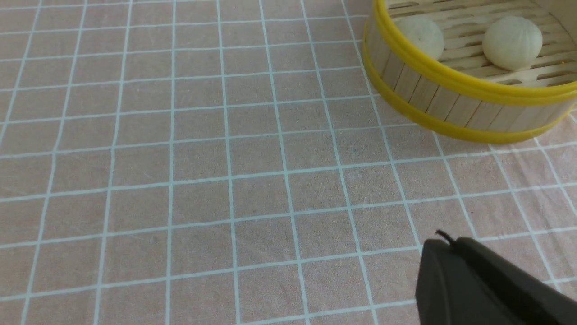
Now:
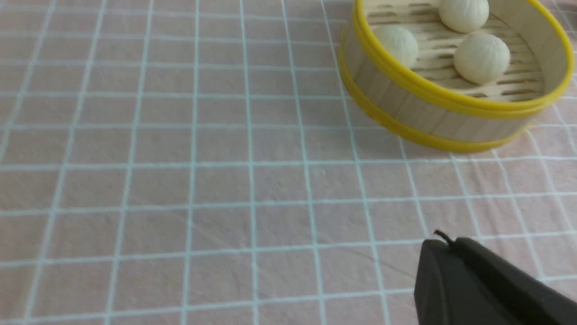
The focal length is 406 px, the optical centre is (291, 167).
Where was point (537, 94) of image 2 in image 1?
[576, 75]
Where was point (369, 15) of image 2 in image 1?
[391, 7]
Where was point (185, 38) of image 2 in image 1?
[209, 49]
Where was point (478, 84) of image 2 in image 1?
[510, 70]
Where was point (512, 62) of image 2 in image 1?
[545, 43]
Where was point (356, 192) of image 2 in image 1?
[395, 194]
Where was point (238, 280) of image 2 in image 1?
[286, 292]
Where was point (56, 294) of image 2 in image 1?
[115, 317]
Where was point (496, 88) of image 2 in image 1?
[531, 72]
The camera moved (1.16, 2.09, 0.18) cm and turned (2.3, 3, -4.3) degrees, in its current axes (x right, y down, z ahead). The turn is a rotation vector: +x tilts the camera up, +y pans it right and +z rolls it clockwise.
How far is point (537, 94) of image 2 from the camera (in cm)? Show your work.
In image 1: (576, 75)
Lens distortion: small
Corrected for the turn = (576, 75) rotated by (-2.3, -3, 4.3) degrees = (549, 115)
Disparity in y = 115 − 94 = 21 px
Pixels from centre = 115 − 167 = -52 px
Depth = (focal length × move down − pixels from centre × move ahead) ÷ disparity = (406 × 2.09 − (-52) × 0.18) ÷ 21 = (848.54 − (-9.36)) ÷ 21 = 857.9 ÷ 21 = 40.9 cm
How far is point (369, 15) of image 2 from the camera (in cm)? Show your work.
In image 1: (391, 7)
Lens distortion: small
Corrected for the turn = (391, 7) rotated by (-2.3, -3, 4.3) degrees = (378, 34)
Disparity in y = 34 − 15 = 19 px
Pixels from centre = 34 − 167 = -133 px
Depth = (focal length × move down − pixels from centre × move ahead) ÷ disparity = (406 × 2.09 − (-133) × 0.18) ÷ 19 = (848.54 − (-23.94)) ÷ 19 = 872.48 ÷ 19 = 45.9 cm
